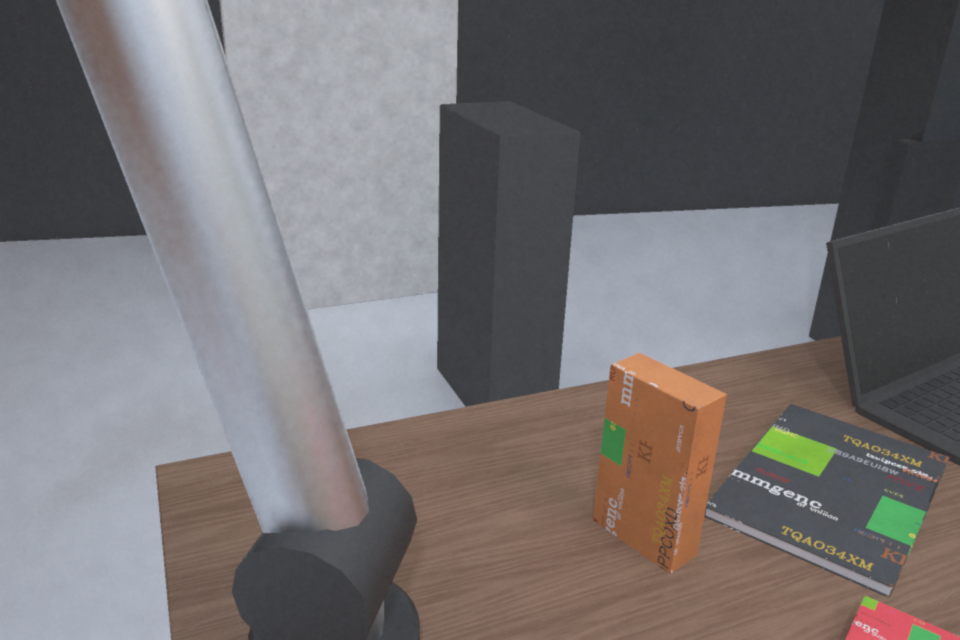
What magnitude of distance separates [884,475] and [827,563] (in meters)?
0.16

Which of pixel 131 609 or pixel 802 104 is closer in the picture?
pixel 131 609

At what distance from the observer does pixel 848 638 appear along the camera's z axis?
0.60 meters

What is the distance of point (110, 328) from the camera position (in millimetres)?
2960

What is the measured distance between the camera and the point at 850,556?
700 mm

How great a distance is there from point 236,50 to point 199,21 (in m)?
2.47

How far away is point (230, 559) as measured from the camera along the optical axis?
69.0 centimetres

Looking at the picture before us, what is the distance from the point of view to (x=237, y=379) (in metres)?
0.47

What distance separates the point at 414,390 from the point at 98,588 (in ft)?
3.62

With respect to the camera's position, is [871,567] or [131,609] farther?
[131,609]

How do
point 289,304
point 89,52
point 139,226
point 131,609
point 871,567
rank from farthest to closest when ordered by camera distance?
point 139,226
point 131,609
point 871,567
point 289,304
point 89,52

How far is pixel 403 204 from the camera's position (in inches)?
123.39

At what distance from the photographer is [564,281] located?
2268mm

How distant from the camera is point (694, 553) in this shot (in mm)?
706

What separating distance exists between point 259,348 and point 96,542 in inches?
68.60

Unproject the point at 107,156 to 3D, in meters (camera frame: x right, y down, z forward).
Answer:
(-1.692, -0.743, 3.680)

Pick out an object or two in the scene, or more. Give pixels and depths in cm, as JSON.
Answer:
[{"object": "book", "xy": [832, 496], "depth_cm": 77.6}]

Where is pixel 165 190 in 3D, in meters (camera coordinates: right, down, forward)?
(-0.165, -0.068, 0.426)
